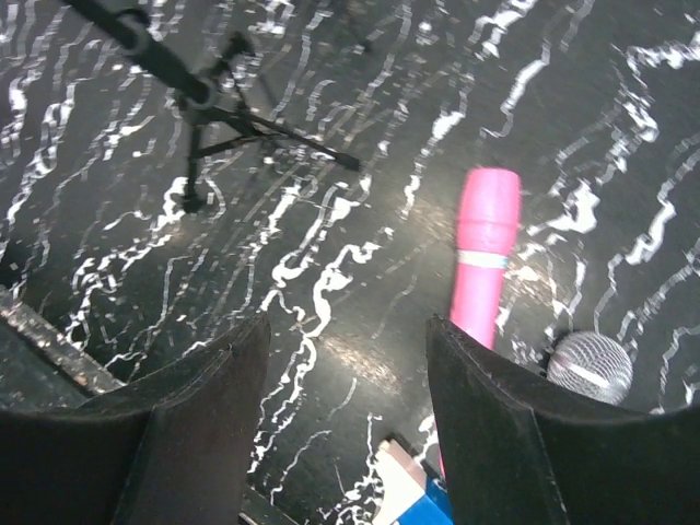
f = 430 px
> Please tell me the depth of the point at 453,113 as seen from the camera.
350 millimeters
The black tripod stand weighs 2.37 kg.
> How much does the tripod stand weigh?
The tripod stand weighs 2.37 kg.
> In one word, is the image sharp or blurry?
Blurry
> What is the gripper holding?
Nothing
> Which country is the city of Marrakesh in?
Morocco
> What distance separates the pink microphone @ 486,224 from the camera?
306 millimeters
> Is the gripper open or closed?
The gripper is open.
